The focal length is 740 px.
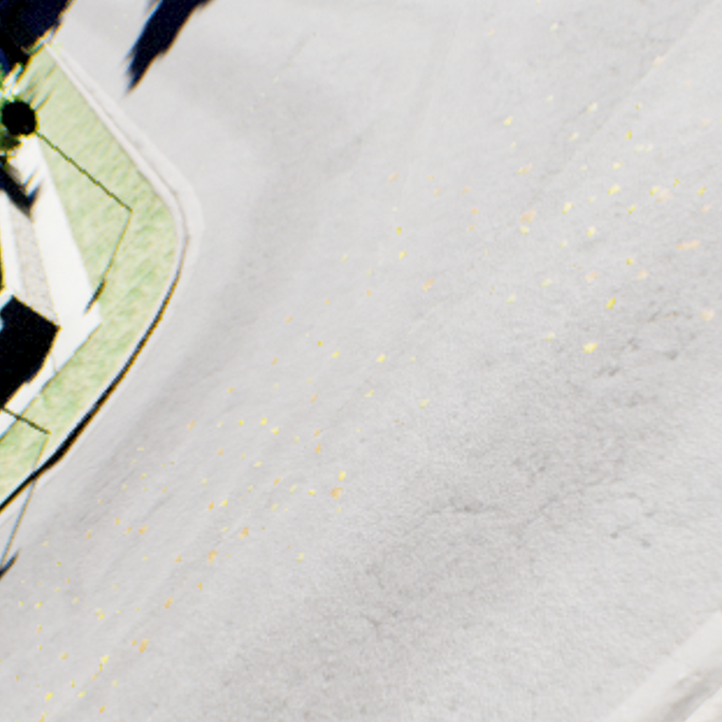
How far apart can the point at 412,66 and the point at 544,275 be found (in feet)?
16.9

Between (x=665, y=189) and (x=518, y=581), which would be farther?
(x=665, y=189)

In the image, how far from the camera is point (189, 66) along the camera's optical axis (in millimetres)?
18435

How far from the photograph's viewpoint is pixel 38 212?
65.8 feet

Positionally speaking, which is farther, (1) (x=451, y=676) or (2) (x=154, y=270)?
(2) (x=154, y=270)

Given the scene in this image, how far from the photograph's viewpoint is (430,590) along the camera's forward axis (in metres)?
5.10

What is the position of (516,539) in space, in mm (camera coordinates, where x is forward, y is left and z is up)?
(4864, -1067, -1224)

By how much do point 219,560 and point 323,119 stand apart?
6850 mm

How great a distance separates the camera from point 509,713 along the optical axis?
411 centimetres

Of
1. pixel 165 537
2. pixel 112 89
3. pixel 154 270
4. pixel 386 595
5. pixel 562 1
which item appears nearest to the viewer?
pixel 386 595

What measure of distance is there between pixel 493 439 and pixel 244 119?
32.3 feet

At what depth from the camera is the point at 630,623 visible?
396cm

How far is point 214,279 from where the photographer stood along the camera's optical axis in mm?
10817

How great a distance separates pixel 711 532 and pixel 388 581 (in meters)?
2.42

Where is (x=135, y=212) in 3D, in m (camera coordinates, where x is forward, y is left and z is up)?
(14.68, 3.90, 2.46)

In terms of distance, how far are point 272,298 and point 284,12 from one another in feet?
28.0

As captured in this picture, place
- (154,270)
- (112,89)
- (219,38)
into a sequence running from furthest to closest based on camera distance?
(112,89), (219,38), (154,270)

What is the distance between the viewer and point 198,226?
12.4 m

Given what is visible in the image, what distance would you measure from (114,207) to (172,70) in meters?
5.03

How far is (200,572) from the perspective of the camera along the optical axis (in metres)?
7.09

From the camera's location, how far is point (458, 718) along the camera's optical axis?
14.2 ft

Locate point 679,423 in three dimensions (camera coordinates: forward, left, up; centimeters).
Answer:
(457, -204, -40)
